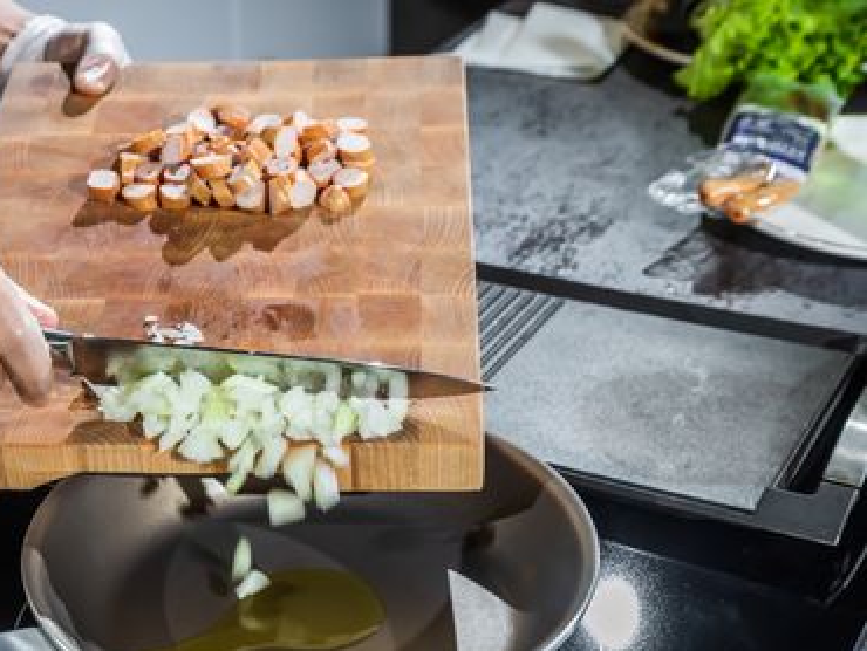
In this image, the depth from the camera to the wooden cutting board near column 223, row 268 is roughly 42 inches.
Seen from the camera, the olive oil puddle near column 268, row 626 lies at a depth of 37 inches.
